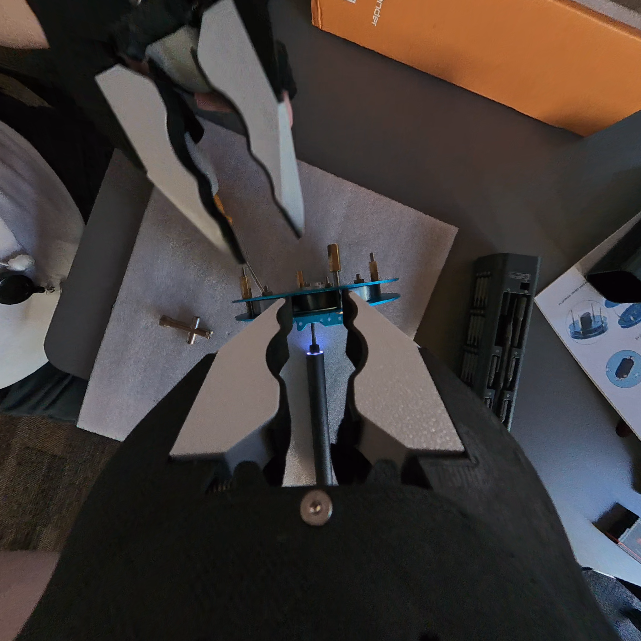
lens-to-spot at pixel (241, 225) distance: 25 cm
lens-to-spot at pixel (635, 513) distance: 31 cm
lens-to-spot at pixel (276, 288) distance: 26 cm
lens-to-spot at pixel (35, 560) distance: 19 cm
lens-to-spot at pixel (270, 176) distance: 14 cm
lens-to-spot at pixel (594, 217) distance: 27 cm
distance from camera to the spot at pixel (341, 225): 26 cm
